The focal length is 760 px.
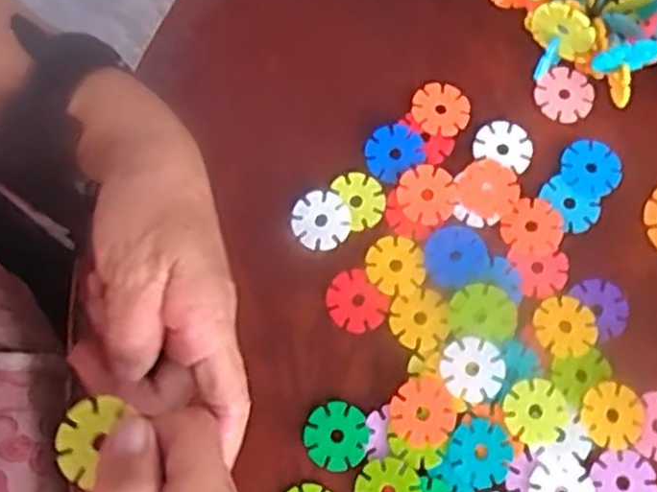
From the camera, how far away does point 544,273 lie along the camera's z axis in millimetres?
398

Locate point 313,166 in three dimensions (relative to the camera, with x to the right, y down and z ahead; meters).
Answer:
(-0.008, -0.043, 0.410)

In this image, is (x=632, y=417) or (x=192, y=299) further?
(x=632, y=417)

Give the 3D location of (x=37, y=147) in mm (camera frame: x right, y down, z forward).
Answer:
(-136, -46, 351)

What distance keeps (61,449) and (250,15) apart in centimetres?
26.7

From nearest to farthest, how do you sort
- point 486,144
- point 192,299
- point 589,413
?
point 192,299, point 589,413, point 486,144

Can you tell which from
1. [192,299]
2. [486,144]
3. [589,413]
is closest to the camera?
[192,299]

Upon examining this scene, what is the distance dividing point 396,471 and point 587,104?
0.225 m

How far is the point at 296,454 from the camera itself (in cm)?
37.8

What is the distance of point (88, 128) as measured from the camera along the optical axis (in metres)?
0.320

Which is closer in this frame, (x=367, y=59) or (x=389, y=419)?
(x=389, y=419)

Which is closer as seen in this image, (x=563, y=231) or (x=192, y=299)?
(x=192, y=299)

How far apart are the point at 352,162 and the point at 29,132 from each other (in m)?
0.164

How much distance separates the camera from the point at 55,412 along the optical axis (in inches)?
15.80

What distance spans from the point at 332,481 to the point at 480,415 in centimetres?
7.9

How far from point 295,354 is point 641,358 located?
17.7 centimetres

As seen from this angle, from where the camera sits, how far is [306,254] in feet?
1.316

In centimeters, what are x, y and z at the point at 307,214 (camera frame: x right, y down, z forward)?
(-1.1, -1.7, 40.4)

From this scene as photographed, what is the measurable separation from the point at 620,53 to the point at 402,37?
0.408 ft

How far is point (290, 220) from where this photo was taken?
40.4 centimetres

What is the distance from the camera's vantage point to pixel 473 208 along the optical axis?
0.406 metres

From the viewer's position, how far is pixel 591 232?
1.325 feet

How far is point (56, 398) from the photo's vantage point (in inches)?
15.88
